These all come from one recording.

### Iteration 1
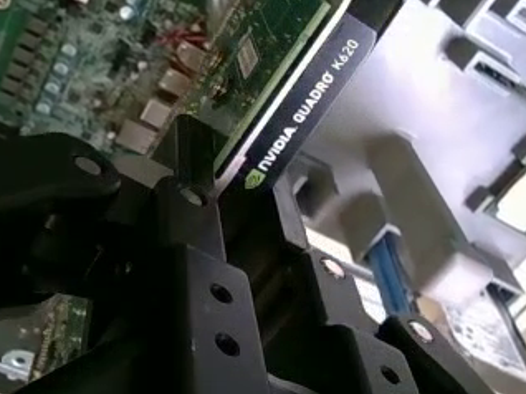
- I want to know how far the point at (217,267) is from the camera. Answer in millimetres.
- Looks like 95mm.
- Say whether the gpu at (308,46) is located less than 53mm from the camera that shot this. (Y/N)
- N
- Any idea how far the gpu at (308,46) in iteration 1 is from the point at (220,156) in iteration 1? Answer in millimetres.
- Approximately 27mm.
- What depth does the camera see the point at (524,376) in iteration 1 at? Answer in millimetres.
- Looks like 405mm.

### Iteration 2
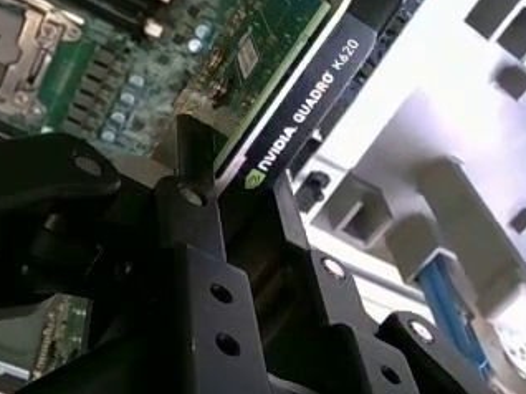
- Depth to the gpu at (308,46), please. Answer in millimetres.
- Looks like 125mm.
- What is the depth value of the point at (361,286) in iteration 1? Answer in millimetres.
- Roughly 515mm.
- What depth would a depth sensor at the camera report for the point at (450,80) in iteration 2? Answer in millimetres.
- Roughly 427mm.
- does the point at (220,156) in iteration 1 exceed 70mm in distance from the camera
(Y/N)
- Y
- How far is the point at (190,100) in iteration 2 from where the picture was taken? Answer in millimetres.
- Close to 161mm.
